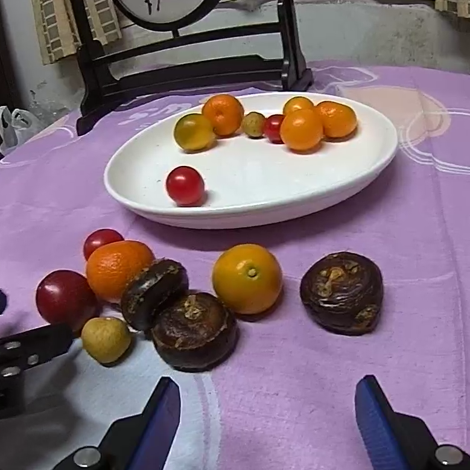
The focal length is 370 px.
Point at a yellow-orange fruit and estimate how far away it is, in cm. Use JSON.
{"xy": [247, 279], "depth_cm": 18.2}
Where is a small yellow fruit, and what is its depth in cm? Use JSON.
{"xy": [106, 339], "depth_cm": 18.1}
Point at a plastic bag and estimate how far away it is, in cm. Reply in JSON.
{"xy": [15, 128], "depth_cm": 94.8}
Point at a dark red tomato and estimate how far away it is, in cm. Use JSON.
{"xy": [65, 293], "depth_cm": 19.6}
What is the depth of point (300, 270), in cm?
22.5
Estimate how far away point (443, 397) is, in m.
0.153
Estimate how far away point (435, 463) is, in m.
0.072
